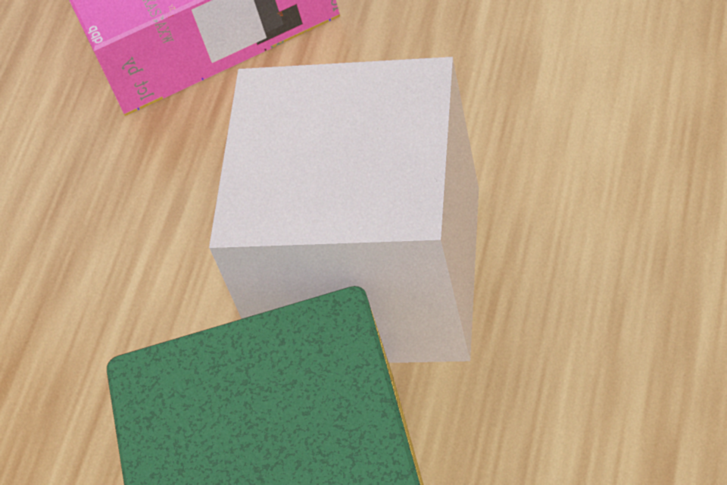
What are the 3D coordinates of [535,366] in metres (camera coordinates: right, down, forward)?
(0.042, 0.030, 0.384)

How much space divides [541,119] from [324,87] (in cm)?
7.6

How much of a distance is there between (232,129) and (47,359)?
0.085 m

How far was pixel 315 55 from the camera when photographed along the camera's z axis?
1.492 ft

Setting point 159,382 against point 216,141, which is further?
point 216,141

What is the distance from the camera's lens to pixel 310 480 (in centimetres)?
33.3

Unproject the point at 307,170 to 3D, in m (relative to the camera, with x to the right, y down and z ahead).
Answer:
(-0.013, -0.016, 0.363)

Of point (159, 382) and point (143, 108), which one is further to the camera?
point (143, 108)

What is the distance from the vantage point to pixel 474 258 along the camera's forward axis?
0.403 m

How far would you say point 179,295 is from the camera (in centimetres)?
41.5

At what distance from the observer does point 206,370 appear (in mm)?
353

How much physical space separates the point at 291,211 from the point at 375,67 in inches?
1.75

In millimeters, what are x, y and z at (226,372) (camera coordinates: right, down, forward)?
(-30, 29, 352)

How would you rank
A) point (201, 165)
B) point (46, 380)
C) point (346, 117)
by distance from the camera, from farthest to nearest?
point (201, 165)
point (46, 380)
point (346, 117)

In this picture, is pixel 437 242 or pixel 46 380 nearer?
pixel 437 242

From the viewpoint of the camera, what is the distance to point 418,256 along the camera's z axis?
352 mm

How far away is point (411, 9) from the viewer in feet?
1.503

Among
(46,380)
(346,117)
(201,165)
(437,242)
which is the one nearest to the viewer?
(437,242)

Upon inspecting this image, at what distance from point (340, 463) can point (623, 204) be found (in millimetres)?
116

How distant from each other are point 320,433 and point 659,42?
16.3cm

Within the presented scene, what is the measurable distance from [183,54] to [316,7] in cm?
4.1

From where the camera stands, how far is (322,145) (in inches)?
14.44

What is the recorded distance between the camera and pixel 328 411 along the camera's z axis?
13.44 inches
